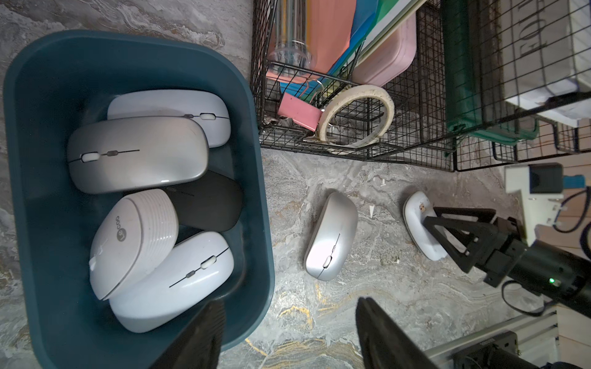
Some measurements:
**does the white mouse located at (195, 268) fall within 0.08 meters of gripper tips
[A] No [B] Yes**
[A]

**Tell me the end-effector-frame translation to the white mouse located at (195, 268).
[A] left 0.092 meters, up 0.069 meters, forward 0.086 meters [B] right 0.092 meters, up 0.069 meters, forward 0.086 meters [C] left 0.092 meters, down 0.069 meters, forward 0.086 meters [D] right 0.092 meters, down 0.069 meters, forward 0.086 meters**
[C]

